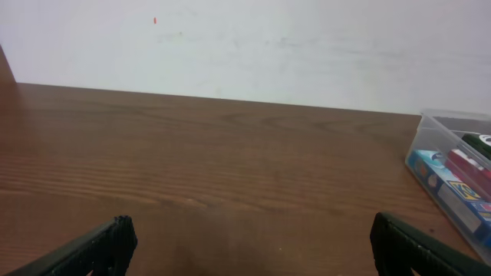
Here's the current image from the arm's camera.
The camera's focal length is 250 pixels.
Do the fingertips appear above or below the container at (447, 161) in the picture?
In the picture, the fingertips are below the container at (447, 161).

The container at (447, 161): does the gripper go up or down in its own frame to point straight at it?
Move the gripper down.

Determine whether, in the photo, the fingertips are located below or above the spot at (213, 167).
In the photo, the fingertips are below the spot at (213, 167).

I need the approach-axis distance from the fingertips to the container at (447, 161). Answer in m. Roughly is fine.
0.22 metres.

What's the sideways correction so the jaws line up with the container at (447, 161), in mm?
279 millimetres right, roughly.

